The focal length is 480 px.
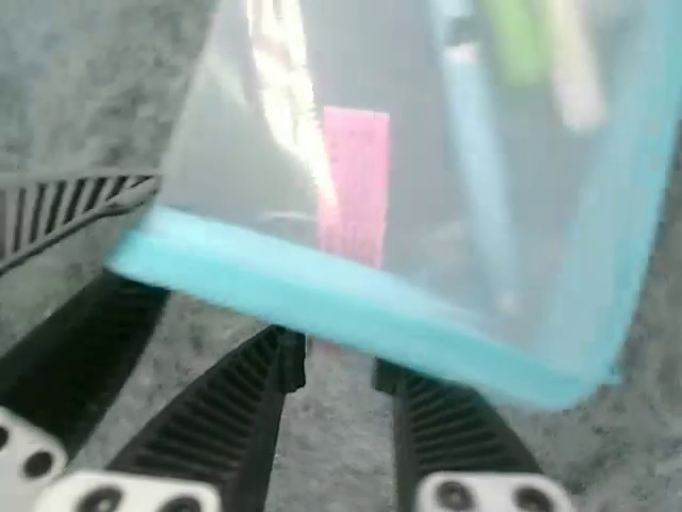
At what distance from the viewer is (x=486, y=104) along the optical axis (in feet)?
0.560

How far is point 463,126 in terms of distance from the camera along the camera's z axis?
0.556ft

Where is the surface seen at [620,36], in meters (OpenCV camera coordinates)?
(0.097, -0.079, 0.173)

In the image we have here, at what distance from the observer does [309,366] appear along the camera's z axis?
21.5 cm

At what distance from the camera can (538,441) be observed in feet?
0.756

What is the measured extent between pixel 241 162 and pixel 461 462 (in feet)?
0.404

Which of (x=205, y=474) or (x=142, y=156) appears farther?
(x=142, y=156)

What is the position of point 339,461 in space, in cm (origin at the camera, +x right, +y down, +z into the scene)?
(-0.6, 9.7, 22.9)

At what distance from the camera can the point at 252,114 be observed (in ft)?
0.554

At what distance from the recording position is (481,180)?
0.558 ft

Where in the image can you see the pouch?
(426, 181)

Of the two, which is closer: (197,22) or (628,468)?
(197,22)

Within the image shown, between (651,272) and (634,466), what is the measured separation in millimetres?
99

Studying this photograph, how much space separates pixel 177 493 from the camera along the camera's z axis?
0.071 metres

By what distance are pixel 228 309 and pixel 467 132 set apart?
0.395ft

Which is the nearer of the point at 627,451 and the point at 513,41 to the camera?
the point at 513,41

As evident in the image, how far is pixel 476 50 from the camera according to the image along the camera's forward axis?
16.9 centimetres
